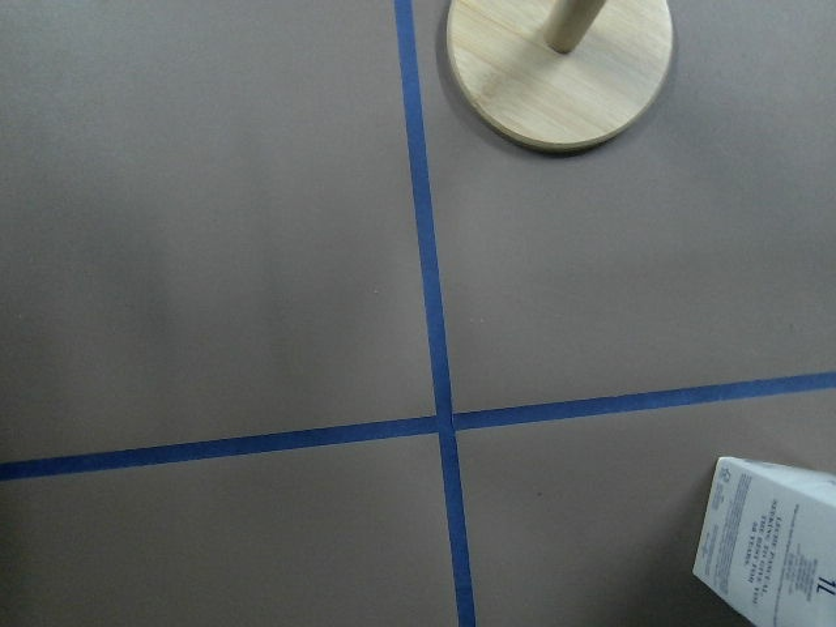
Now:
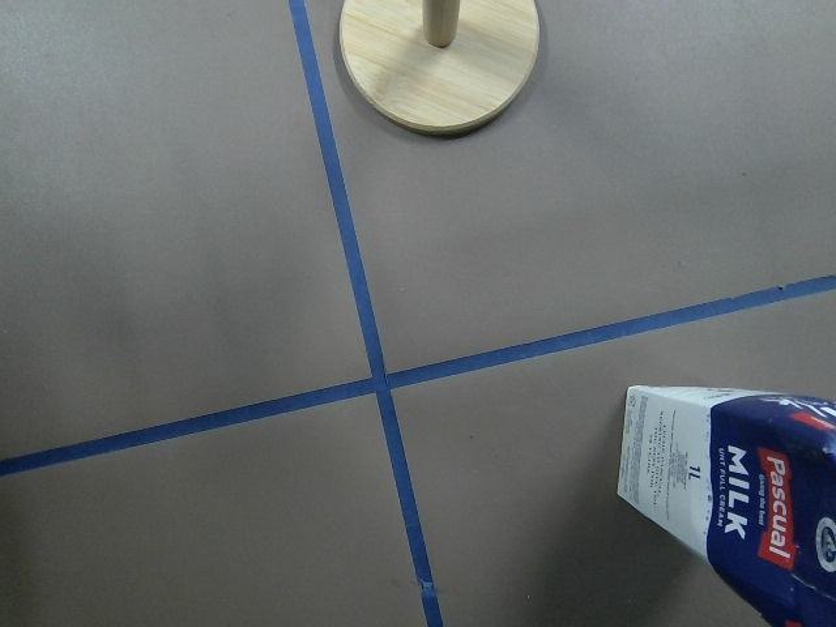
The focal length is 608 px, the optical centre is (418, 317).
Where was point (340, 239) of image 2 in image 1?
[418, 256]
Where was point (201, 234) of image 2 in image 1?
[262, 231]
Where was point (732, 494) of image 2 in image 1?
out of view
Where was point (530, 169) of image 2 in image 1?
[641, 202]
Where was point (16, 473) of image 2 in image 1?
[18, 479]
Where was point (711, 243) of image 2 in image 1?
[827, 309]
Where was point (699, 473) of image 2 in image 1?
[832, 588]
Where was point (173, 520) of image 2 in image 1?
[193, 552]
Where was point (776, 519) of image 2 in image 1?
out of view
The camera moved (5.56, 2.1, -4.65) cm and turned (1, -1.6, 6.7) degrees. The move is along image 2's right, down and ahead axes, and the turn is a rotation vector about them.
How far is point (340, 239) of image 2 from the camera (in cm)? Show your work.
Same point in image 1: (418, 256)
Lens distortion: small
Without the rotation = (418, 256) rotated by (-1, 1.6, -6.7) degrees = (428, 266)
Disparity in x = 428 - 340 = 88 px
Pixels from centre = 428 - 418 = 10 px
Depth = (focal length × move right - pixels from centre × move ahead) / disparity = (608 × 5.56 - 10 × (-4.65)) / 88 = (3380.48 - (-46.5)) / 88 = 3426.98 / 88 = 38.9 cm
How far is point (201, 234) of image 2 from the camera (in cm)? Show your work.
Same point in image 1: (262, 231)
Lens distortion: small
Without the rotation = (262, 231) rotated by (-1, 1.6, -6.7) degrees = (272, 260)
Disparity in x = 272 - 201 = 71 px
Pixels from centre = 272 - 418 = -146 px
Depth = (focal length × move right - pixels from centre × move ahead) / disparity = (608 × 5.56 - (-146) × (-4.65)) / 71 = (3380.48 - 678.9) / 71 = 2701.58 / 71 = 38.1 cm
